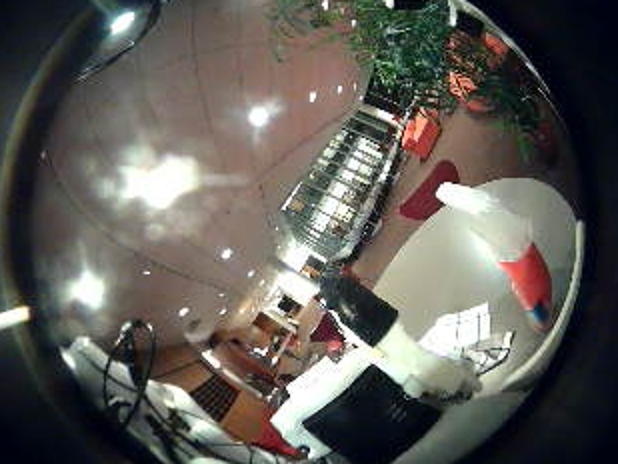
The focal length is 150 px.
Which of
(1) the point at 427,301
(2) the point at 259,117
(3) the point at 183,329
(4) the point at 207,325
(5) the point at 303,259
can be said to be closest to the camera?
(1) the point at 427,301

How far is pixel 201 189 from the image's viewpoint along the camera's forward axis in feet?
6.461

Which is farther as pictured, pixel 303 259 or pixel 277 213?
pixel 303 259

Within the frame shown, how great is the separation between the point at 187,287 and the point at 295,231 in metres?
4.052

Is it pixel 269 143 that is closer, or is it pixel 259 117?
pixel 259 117

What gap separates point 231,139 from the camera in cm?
196.9

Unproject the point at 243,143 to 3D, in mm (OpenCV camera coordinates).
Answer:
(-1110, -1494, 2215)

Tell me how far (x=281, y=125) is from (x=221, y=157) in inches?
59.24

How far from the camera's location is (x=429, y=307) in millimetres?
342

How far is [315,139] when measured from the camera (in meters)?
4.149

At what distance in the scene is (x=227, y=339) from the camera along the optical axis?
14.784ft

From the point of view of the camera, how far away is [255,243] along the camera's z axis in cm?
414.1

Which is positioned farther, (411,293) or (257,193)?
(257,193)

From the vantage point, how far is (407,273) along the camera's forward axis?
56.8cm

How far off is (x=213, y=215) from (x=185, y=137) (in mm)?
1418

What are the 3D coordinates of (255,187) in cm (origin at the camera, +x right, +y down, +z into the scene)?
(-115.3, -95.8, 309.1)

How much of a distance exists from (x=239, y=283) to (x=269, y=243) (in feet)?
5.114

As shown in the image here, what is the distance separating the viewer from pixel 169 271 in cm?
196.7

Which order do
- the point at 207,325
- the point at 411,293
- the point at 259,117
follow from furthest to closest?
1. the point at 207,325
2. the point at 259,117
3. the point at 411,293

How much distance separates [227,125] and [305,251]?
16.079 ft

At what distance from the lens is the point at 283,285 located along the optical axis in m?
5.722

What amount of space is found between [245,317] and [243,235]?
13.072ft

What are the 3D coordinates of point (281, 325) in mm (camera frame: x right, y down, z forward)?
(-1042, 3526, 5237)
